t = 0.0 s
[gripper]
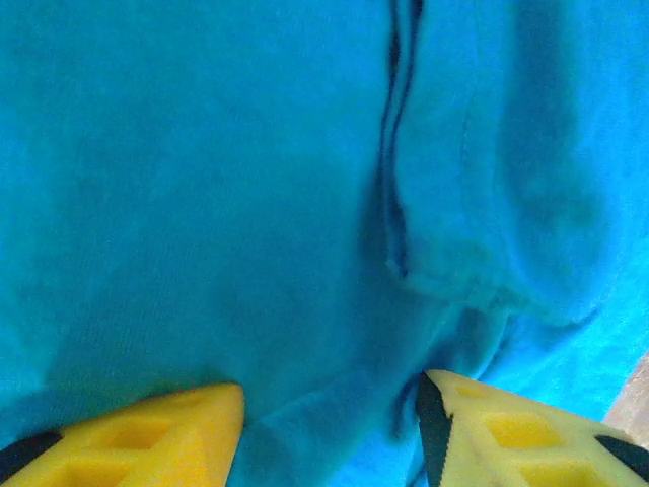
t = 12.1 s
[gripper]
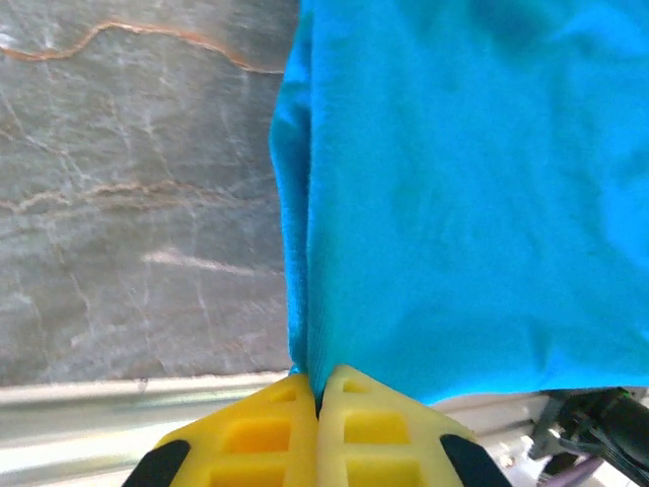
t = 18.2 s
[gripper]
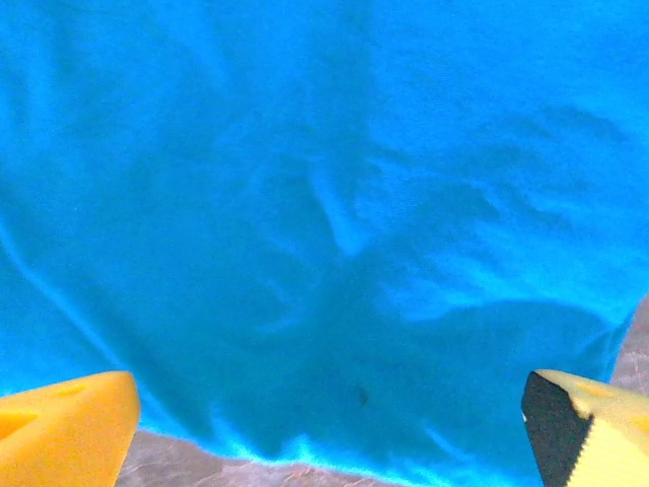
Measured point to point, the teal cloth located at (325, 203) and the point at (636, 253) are 10 cm apart.
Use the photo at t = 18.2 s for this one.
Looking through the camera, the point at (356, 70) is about 12 cm away.
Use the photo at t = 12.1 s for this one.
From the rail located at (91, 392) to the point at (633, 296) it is 25 cm.
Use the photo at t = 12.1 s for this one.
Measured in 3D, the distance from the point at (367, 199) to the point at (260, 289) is 5 cm.
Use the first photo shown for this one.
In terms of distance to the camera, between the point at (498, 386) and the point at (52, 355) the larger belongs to the point at (498, 386).
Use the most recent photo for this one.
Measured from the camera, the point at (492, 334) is 13 cm away.
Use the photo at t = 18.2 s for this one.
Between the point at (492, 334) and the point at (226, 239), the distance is 9 cm.
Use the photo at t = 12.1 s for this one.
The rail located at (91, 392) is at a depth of 13 cm.
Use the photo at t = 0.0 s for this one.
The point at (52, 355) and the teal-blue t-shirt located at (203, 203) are 3 cm apart.
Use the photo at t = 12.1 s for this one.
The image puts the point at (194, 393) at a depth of 15 cm.
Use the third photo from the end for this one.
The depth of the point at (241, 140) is 7 cm.
